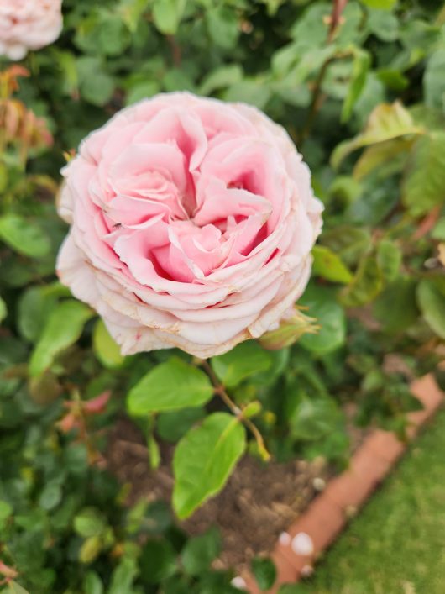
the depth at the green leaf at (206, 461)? Roughly 278 mm
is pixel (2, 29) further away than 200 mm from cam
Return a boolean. True
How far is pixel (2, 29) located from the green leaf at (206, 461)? Roughly 248 mm
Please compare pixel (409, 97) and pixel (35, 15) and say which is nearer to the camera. Pixel (35, 15)
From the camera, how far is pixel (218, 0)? Roughly 390 mm
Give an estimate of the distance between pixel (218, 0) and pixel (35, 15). Roughly 114 mm
